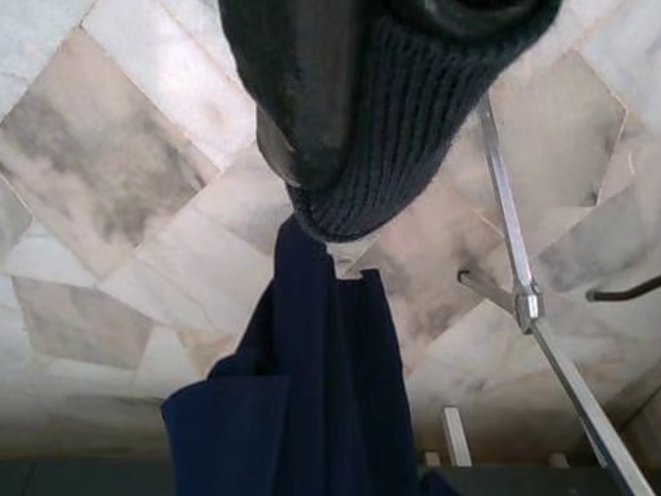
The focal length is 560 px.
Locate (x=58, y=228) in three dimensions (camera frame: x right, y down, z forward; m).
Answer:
(-0.495, -0.036, 1.018)

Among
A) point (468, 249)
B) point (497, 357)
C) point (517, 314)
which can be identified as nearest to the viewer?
point (517, 314)

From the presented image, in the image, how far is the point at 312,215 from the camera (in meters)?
0.086

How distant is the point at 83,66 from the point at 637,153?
91.3cm

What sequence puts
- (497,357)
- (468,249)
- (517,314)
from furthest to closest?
(497,357) → (468,249) → (517,314)

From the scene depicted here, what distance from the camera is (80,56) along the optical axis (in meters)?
0.811

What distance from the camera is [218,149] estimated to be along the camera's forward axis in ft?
3.027

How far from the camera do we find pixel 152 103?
0.861 metres

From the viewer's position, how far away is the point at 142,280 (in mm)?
1119

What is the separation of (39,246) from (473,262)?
2.722 feet

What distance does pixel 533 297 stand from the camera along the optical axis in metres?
0.747

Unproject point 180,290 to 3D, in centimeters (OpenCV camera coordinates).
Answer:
(-30.4, 8.5, 114.5)

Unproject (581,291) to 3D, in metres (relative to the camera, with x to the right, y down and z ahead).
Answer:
(0.534, 0.092, 1.185)

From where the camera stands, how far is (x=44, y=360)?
127.0 centimetres

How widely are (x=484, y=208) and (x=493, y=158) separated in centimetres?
22.7

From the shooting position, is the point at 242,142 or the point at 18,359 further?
the point at 18,359

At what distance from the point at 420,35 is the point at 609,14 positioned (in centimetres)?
88.4

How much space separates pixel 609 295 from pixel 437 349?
38.9 centimetres

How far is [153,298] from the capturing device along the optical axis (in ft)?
3.793

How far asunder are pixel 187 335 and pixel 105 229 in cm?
32.4

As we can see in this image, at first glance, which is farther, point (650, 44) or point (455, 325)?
point (455, 325)

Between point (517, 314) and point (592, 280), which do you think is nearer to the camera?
point (517, 314)

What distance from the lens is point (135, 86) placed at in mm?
843
